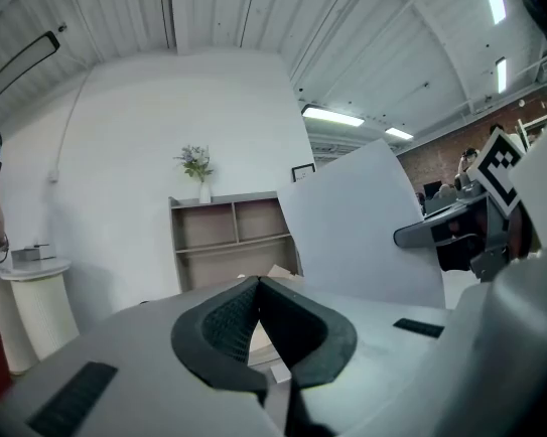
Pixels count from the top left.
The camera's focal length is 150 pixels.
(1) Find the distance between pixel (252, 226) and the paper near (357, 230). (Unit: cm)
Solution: approx. 69.8 cm
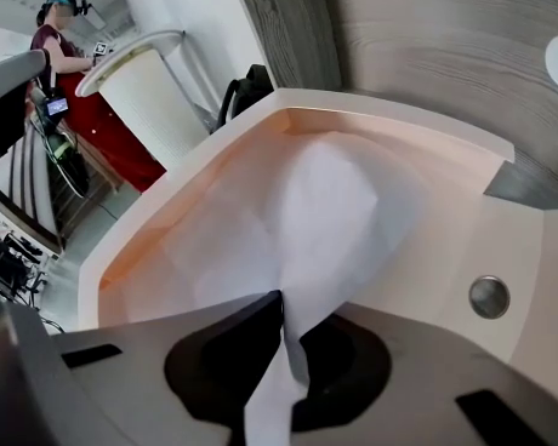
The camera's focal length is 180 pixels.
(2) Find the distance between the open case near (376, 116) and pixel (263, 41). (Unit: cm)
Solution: approx. 19.1 cm
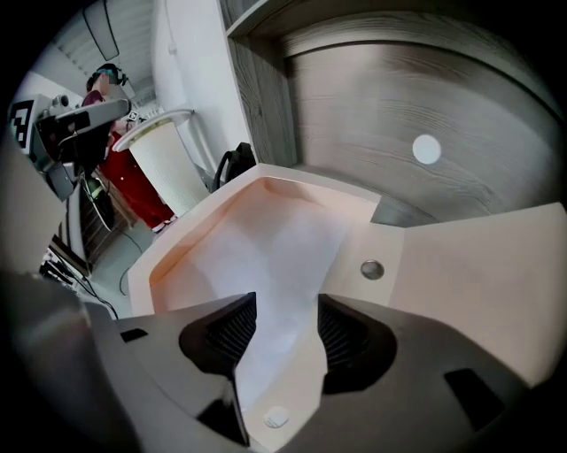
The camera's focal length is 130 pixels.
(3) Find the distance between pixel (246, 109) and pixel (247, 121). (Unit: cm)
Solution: approx. 2.6 cm
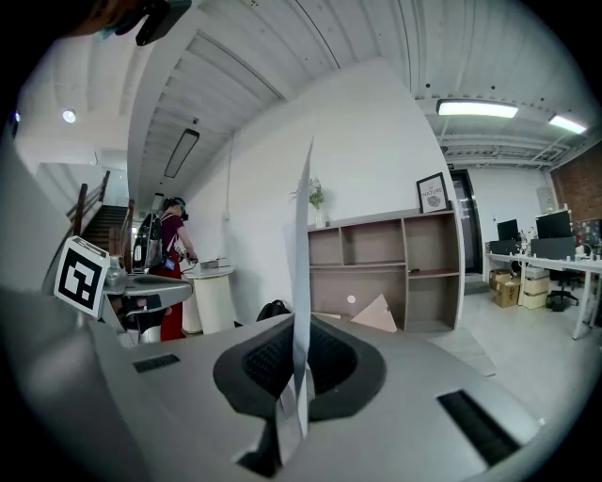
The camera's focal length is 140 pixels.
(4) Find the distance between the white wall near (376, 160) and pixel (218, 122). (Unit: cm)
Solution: approx. 182.3 cm
